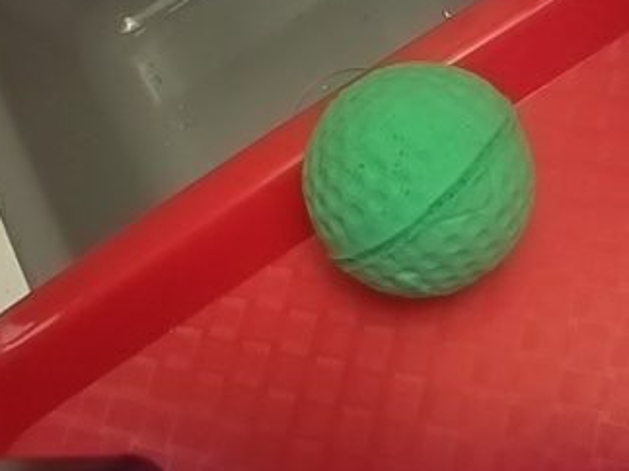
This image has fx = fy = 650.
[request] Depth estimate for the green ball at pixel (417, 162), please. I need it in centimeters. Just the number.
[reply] 10.5
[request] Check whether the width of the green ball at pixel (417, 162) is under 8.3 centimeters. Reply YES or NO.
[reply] YES
